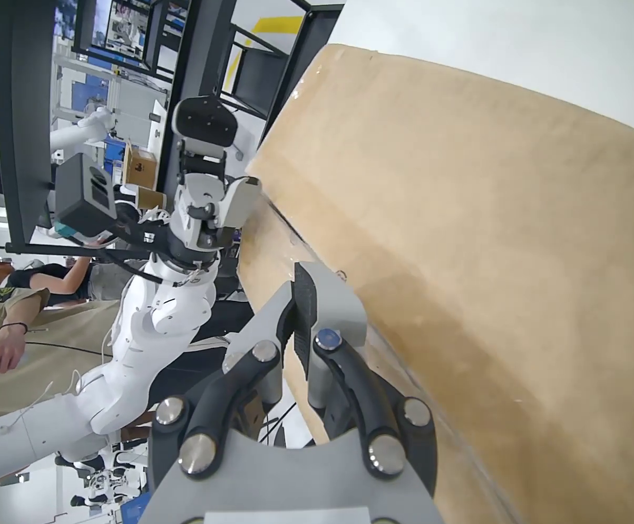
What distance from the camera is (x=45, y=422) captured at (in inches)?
13.37

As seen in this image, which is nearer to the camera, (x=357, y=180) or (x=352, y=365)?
(x=352, y=365)

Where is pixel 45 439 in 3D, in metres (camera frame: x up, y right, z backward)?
(-0.273, -0.415, -0.330)

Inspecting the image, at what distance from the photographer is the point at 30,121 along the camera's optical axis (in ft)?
1.39

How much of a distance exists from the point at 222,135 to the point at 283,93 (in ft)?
2.59

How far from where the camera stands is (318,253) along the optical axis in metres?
0.19

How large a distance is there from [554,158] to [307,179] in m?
0.15

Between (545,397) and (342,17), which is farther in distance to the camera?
(342,17)

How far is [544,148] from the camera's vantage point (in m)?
0.10

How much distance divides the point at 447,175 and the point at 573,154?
0.05 m

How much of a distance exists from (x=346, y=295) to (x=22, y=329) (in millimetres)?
778

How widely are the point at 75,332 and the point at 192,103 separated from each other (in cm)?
68.1

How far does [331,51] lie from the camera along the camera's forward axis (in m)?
0.20

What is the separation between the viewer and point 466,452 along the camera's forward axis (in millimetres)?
110

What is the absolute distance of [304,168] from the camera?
0.21 metres

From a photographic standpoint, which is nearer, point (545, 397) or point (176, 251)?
point (545, 397)

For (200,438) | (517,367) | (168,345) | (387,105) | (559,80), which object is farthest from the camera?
(168,345)

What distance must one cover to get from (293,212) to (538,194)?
0.517 feet

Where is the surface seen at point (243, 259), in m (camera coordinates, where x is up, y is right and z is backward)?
(0.001, -0.084, -0.284)

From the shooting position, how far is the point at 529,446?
0.10 meters

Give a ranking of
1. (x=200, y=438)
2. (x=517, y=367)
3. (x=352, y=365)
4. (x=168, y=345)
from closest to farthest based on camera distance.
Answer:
(x=200, y=438)
(x=352, y=365)
(x=517, y=367)
(x=168, y=345)

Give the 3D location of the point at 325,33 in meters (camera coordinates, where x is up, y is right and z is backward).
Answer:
(0.714, 0.026, -0.767)

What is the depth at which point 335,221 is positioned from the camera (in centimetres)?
17.9
